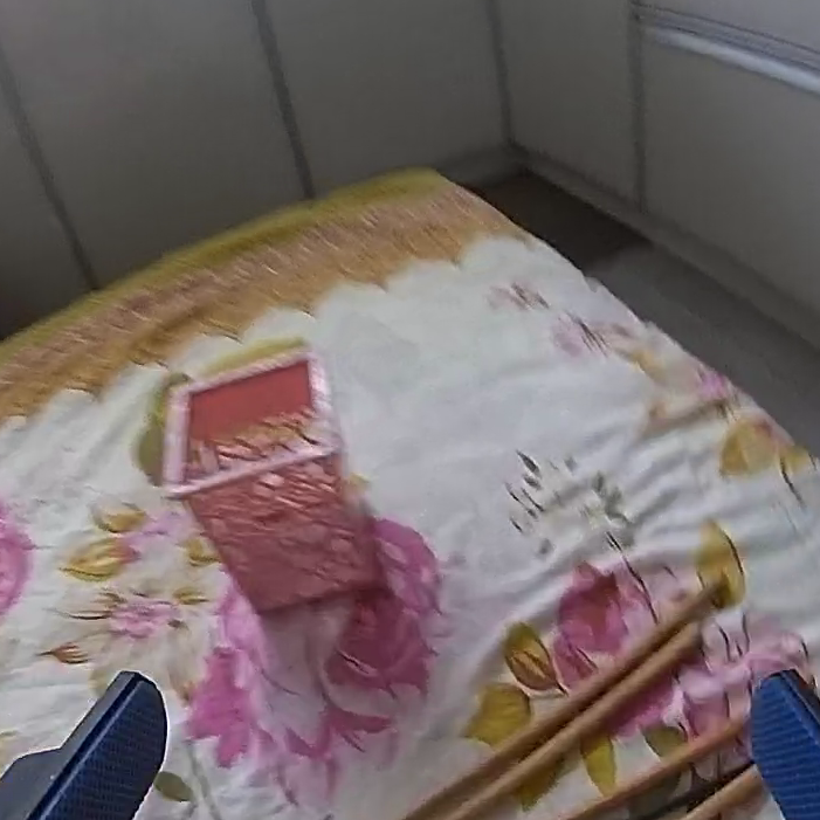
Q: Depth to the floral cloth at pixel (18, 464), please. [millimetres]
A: Looks like 470 millimetres.
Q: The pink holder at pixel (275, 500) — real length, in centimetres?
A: Maybe 12.5 centimetres.
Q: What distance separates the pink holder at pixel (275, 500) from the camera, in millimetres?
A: It's roughly 309 millimetres from the lens.
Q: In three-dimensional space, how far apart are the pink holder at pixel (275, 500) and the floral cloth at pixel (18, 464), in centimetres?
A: Around 30.0 centimetres.
